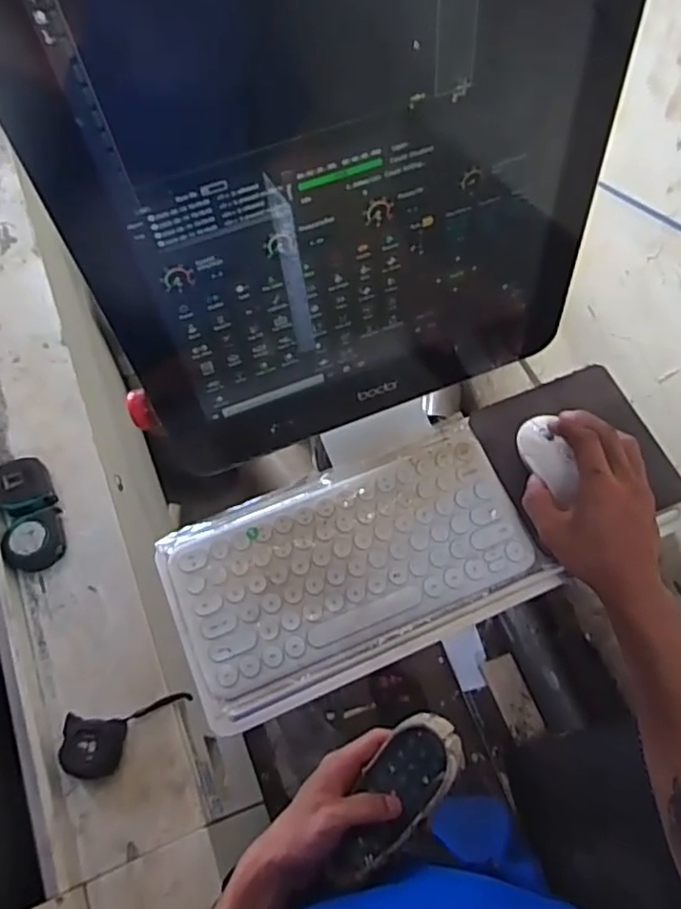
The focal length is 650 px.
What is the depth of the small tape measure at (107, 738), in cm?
77.3
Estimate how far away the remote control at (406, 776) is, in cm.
52.0
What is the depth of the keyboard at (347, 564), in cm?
54.2
